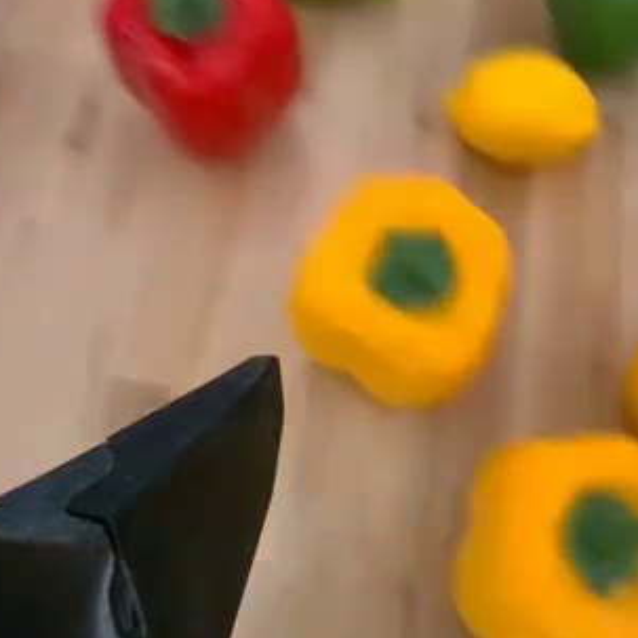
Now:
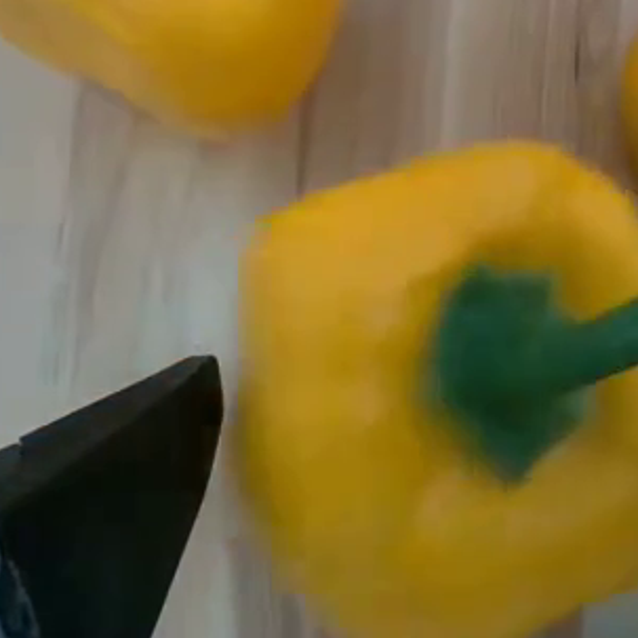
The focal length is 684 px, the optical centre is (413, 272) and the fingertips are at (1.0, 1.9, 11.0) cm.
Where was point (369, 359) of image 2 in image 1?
[545, 529]
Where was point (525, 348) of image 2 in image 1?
[611, 530]
